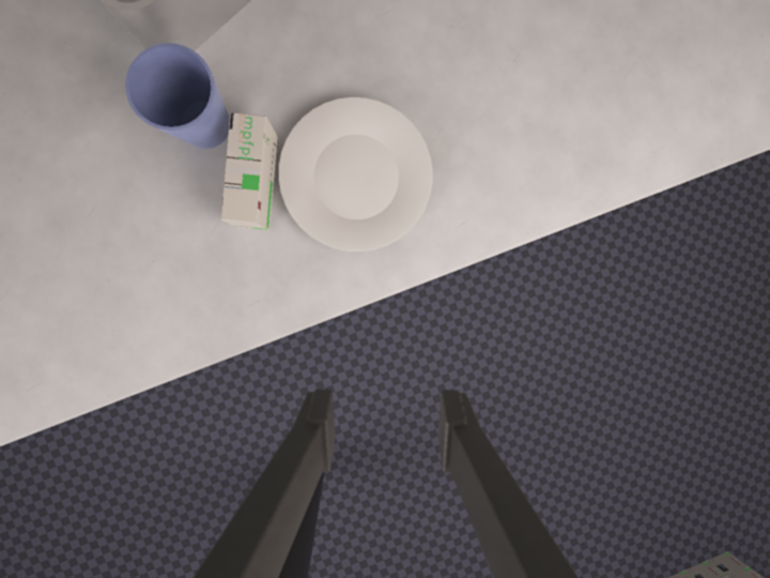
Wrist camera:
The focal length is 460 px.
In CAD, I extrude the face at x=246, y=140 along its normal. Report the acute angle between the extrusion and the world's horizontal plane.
90°
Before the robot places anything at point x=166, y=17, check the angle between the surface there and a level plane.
90°
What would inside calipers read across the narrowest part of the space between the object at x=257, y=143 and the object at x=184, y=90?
1.0 cm
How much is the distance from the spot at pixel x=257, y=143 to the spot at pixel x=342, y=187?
10.6 cm
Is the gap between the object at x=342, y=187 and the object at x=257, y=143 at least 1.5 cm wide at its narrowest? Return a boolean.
False
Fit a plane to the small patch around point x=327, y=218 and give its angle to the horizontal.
23°
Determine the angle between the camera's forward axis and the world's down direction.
4°
